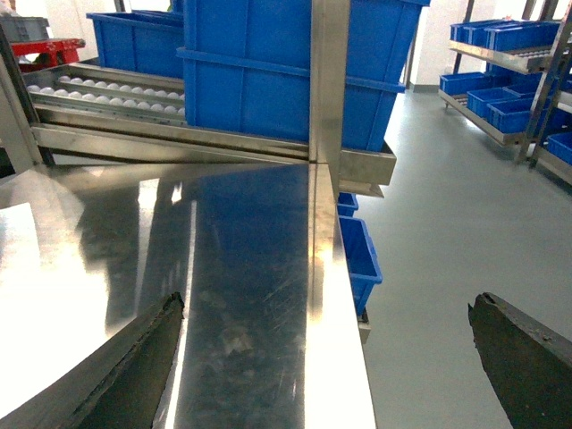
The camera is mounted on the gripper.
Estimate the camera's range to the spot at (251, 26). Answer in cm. 69.5 cm, roughly.
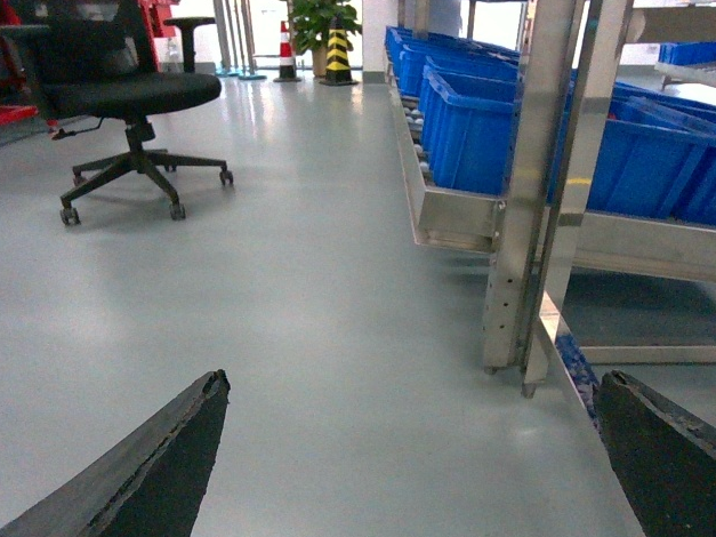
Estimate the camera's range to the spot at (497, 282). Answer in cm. 78.7 cm, roughly.
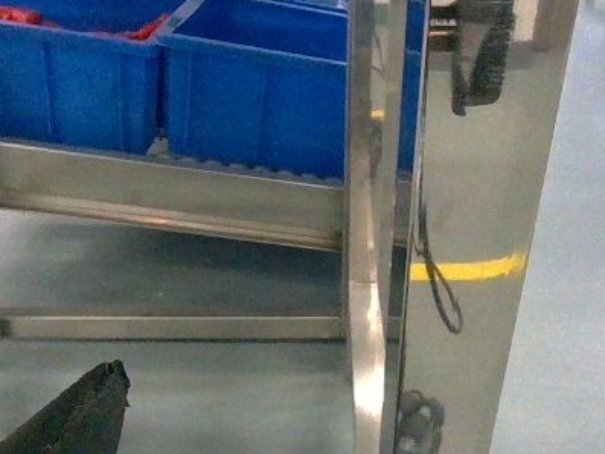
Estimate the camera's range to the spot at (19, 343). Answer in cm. 96.9 cm, roughly.
